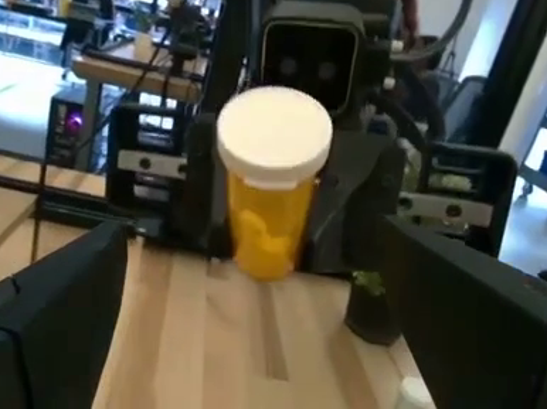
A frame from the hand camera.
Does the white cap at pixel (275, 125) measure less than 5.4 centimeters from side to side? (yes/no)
yes
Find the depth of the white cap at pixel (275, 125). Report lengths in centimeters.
about 10.8 centimeters
